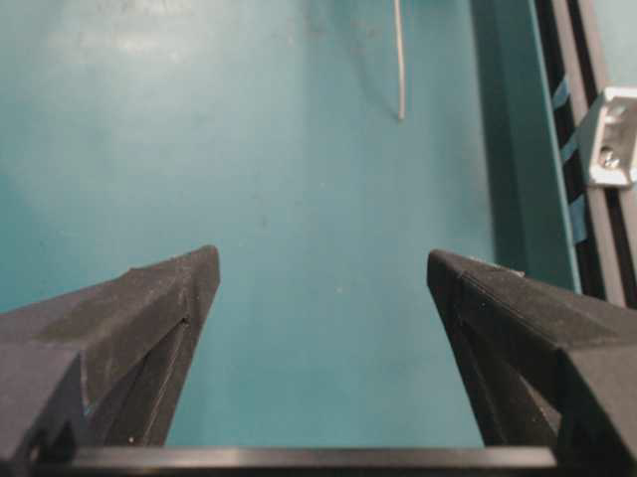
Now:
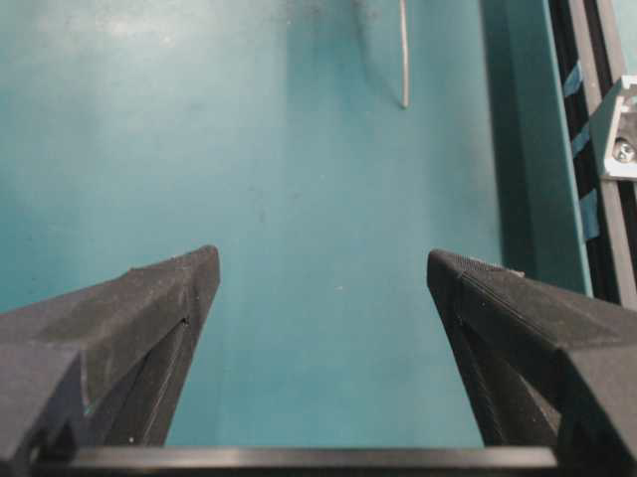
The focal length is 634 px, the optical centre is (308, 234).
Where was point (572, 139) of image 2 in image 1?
[561, 148]
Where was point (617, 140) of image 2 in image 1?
[603, 149]
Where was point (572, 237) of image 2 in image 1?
[562, 240]
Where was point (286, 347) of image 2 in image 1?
[289, 346]
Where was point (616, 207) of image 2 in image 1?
[602, 211]
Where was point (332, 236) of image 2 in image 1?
[333, 240]
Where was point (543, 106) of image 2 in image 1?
[533, 119]
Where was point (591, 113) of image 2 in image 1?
[578, 124]
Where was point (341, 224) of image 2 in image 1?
[342, 229]
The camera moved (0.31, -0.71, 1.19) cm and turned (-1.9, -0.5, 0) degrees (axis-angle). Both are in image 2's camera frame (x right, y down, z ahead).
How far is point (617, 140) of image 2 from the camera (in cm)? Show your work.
In image 1: (603, 149)
Lens distortion: small
Without the rotation = (603, 149) rotated by (1.9, 0.5, 0) degrees = (611, 127)
Disparity in y = 127 - 140 = -13 px
Pixels from centre = 127 - 234 = -107 px
Depth = (focal length × move down - pixels from centre × move ahead) / disparity = (634 × (-0.71) - (-107) × 1.19) / (-13) = (-450.14 - (-127.33)) / (-13) = -322.81 / (-13) = 24.8 cm
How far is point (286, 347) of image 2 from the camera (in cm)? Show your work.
In image 1: (289, 346)
Lens distortion: small
Without the rotation = (289, 346) rotated by (1.9, 0.5, 0) degrees = (295, 324)
Disparity in y = 324 - 347 = -23 px
Pixels from centre = 324 - 234 = 90 px
Depth = (focal length × move down - pixels from centre × move ahead) / disparity = (634 × (-0.71) - 90 × 1.19) / (-23) = (-450.14 - 107.1) / (-23) = -557.24 / (-23) = 24.2 cm
